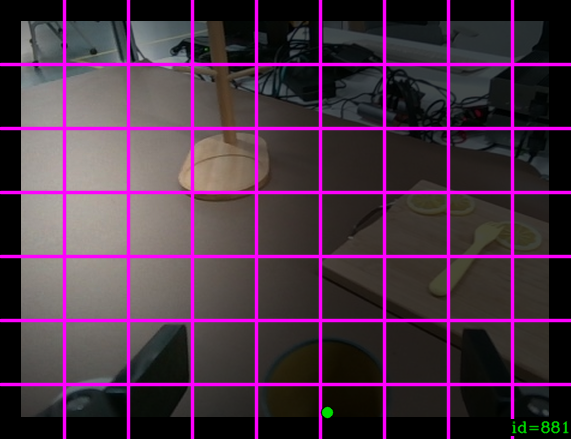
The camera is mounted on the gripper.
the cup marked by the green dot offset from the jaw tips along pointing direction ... 19.1 cm
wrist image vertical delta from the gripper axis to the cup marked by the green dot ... down by 14.1 cm
